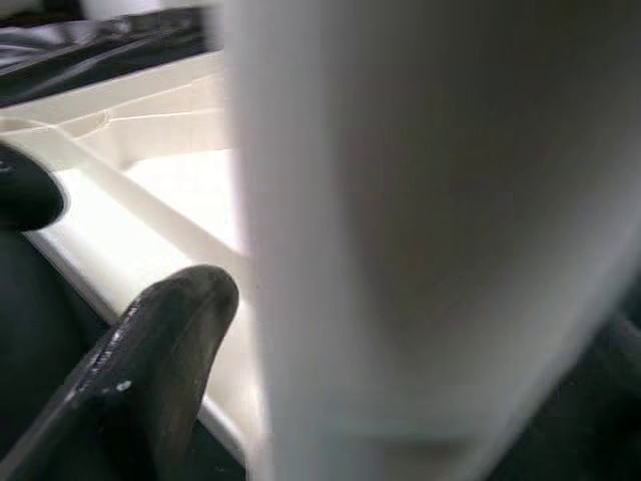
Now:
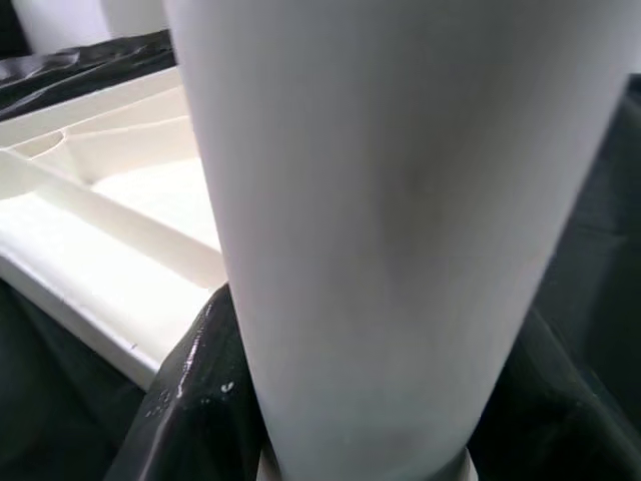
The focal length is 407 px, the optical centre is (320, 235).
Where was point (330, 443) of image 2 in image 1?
out of view
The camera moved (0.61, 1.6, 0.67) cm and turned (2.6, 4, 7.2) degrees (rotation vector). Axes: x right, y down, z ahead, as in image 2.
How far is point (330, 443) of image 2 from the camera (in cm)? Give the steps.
Match in image 1: out of view, so can't triangulate
Estimated depth ≈ 5.8 cm
